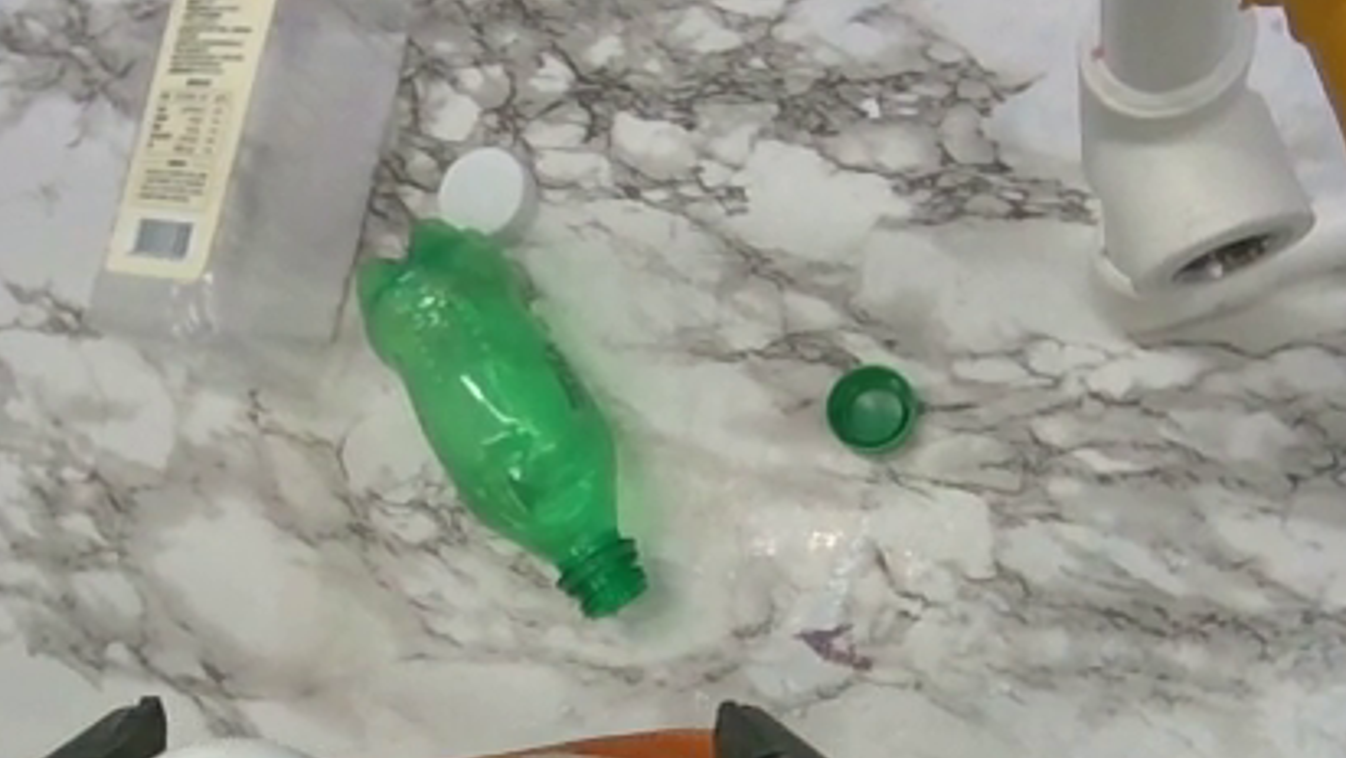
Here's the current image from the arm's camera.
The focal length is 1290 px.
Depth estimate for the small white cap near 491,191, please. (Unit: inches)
About 20.4 in from the camera.
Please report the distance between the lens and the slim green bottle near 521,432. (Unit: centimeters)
Estimated at 45.1 cm.
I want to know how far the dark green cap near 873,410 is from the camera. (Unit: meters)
Maybe 0.448 m.
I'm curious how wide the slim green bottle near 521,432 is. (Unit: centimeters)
Probably around 5.7 cm.
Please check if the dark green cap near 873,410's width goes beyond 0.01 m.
Yep
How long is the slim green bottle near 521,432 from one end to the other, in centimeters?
Roughly 15.6 cm at its longest.
